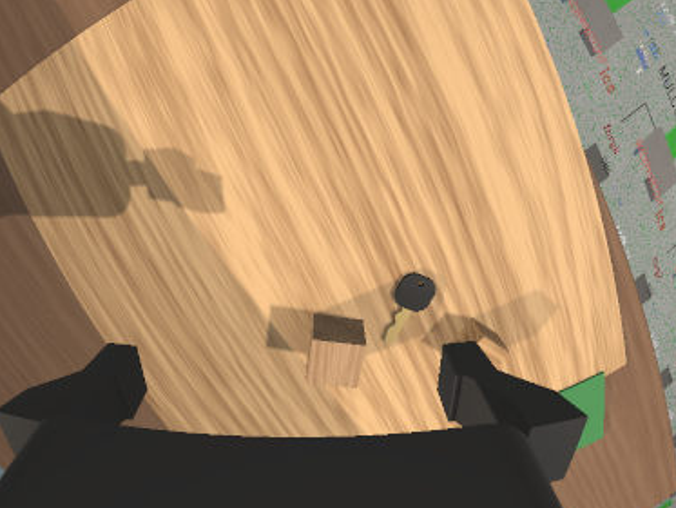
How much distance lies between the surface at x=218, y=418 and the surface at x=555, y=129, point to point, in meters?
Looks like 0.300 m.
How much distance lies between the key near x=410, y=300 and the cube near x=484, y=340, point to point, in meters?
Looks like 0.053 m.
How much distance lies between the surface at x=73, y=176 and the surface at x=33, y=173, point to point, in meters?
Looks like 0.033 m.
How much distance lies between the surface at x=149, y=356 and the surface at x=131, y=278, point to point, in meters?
Looks like 0.060 m.
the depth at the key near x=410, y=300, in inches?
Approximately 11.0 in.
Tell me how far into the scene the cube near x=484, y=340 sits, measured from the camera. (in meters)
Depth: 0.267 m.
